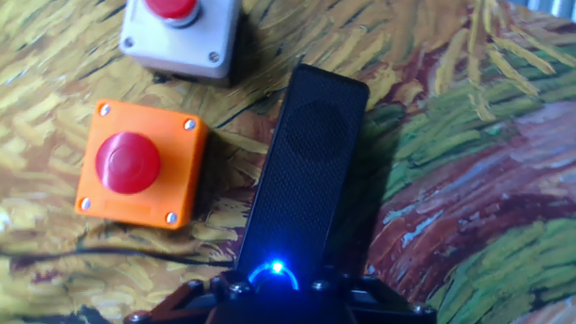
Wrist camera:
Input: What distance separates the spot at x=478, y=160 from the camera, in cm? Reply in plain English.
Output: Along the camera's viewing axis, the spot at x=478, y=160 is 35.1 cm out.
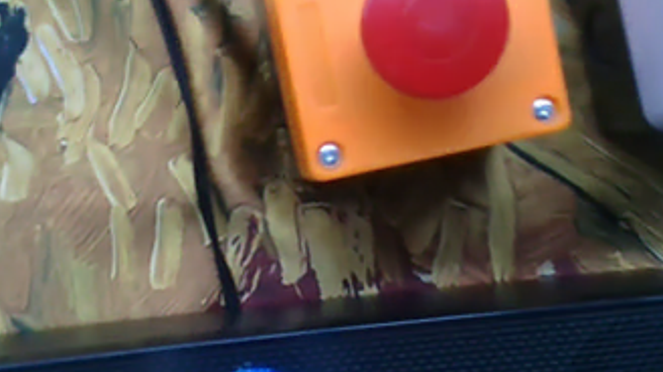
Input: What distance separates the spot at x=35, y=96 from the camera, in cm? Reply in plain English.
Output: Along the camera's viewing axis, the spot at x=35, y=96 is 30.7 cm out.
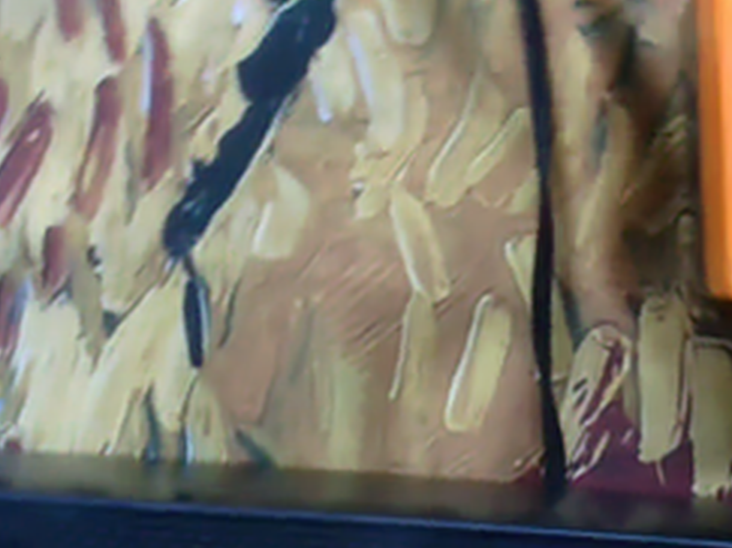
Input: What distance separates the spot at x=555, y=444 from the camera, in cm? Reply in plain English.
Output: Along the camera's viewing axis, the spot at x=555, y=444 is 30.9 cm out.
